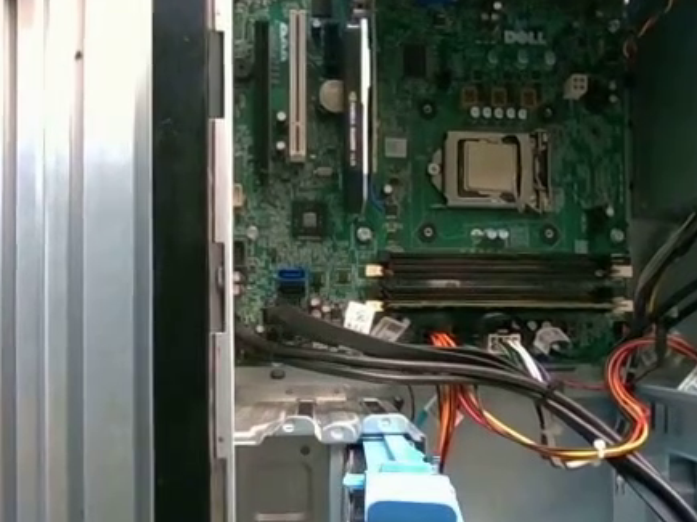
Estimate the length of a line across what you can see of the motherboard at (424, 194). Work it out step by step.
Real size ≈ 19.9 cm
Edges: (416, 328), (438, 2)
Apparent size = √((438 − 416)² + (328 − 2)²) = 327 px
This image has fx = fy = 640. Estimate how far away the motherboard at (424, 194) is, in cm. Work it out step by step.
Depth = focal length × real size ÷ apparent size = 640 × 19.9 ÷ 327 = 38.9 cm
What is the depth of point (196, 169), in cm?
21.6
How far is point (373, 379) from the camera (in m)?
0.309
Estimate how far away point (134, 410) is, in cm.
38.4
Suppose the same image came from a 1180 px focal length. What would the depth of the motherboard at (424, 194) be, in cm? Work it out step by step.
Depth = focal length × real size ÷ apparent size = 1180 × 19.9 ÷ 327 = 71.8 cm
